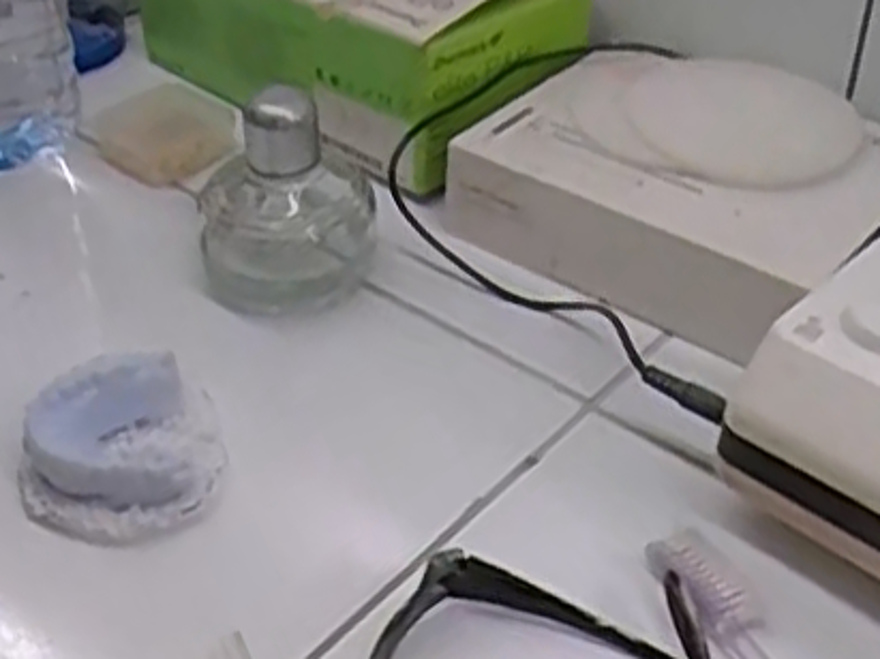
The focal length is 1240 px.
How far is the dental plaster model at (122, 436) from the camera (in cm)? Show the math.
Endpoints: (21, 456), (226, 454)
True span ≈ 7.1 cm
Apparent span = √((226 − 21)² + (456 − 454)²) = 205 px
Distance from the camera = focal length × true span ÷ apparent span = 1240 × 7.1 ÷ 205 = 42.9 cm
